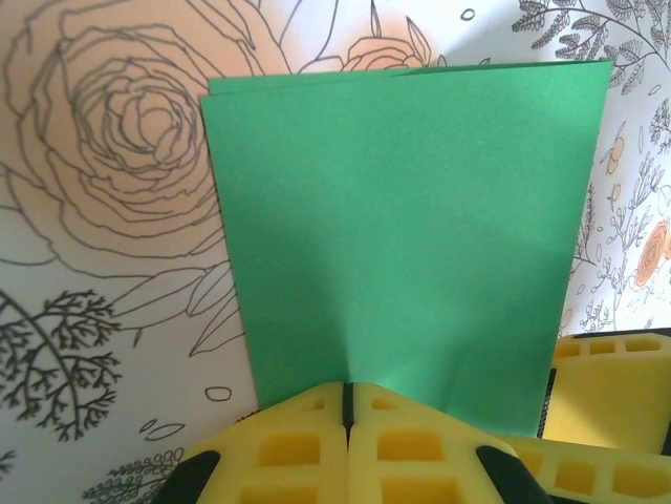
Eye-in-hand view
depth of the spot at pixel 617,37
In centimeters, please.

12.5 cm

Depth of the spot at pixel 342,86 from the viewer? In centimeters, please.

6.7 cm

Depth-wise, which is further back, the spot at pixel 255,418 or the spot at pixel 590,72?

the spot at pixel 590,72

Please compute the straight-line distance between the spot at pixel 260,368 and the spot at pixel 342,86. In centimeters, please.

5.2 cm

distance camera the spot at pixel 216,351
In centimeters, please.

7.0 cm

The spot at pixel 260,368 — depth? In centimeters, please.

7.7 cm

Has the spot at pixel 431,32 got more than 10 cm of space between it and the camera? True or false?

false

